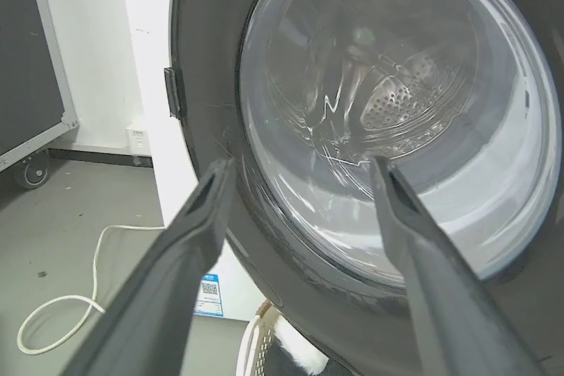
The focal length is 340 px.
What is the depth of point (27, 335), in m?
0.614
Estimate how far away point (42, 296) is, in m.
0.693
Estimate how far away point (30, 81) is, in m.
0.934
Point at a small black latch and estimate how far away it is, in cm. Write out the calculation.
Location: (173, 75)
Edge pixels: (172, 67), (178, 118)
Span in pixels = sqrt((178 - 172)^2 + (118 - 67)^2) = 51 px
Real span: about 5.9 cm
Depth = focal length * real span / span in pixels = 340 * 5.9 / 51 = 39.3 cm
